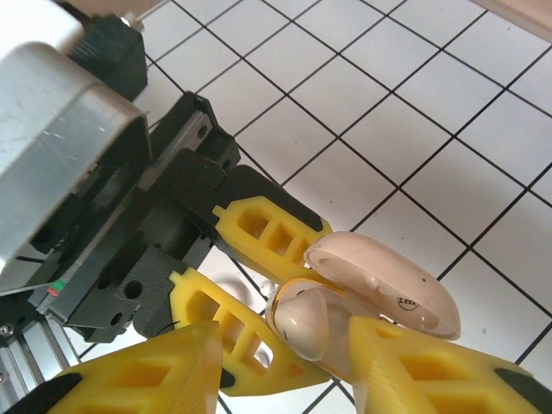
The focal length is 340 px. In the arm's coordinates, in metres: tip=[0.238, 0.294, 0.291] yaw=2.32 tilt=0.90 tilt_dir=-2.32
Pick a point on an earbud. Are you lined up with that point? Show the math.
Earbud: at (299, 316)
Going straight down, the gripper lands at: (286, 338)
Error right in the image ≈ 0.004 m
Error up in the image ≈ 0.006 m
Image right, in the arm's axes = (cos(yaw), sin(yaw)) = (cos(2.32), sin(2.32)) = (-0.681, 0.732)
Image up, in the arm's axes = (-sin(yaw), cos(yaw)) = (-0.732, -0.681)
Move = error right × image right + error up × image up = 0.004 × (-0.681, 0.732) + 0.006 × (-0.732, -0.681) = (-0.007, -0.001) m
New position = tip + move = (0.238, 0.294) + (-0.007, -0.001) = (0.231, 0.293) m
Distance to move = √((-0.007)² + (-0.001)²) = 0.007 m
Lined up (within 0.02 m)? 0.007 < 0.02, so yes
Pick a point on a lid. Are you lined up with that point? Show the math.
Lid: at (354, 260)
Going straight down, the gripper lands at: (286, 338)
Error right in the image ≈ 0.021 m
Error up in the image ≈ 0.020 m
Image right, in the arm's axes = (cos(yaw), sin(yaw)) = (cos(2.32), sin(2.32)) = (-0.681, 0.732)
Image up, in the arm's axes = (-sin(yaw), cos(yaw)) = (-0.732, -0.681)
Move = error right × image right + error up × image up = 0.021 × (-0.681, 0.732) + 0.020 × (-0.732, -0.681) = (-0.029, 0.002) m
New position = tip + move = (0.238, 0.294) + (-0.029, 0.002) = (0.209, 0.296) m
Distance to move = √((-0.029)² + 0.002²) = 0.029 m
Lined up (within 0.02 m)? 0.029 ≥ 0.02, so no
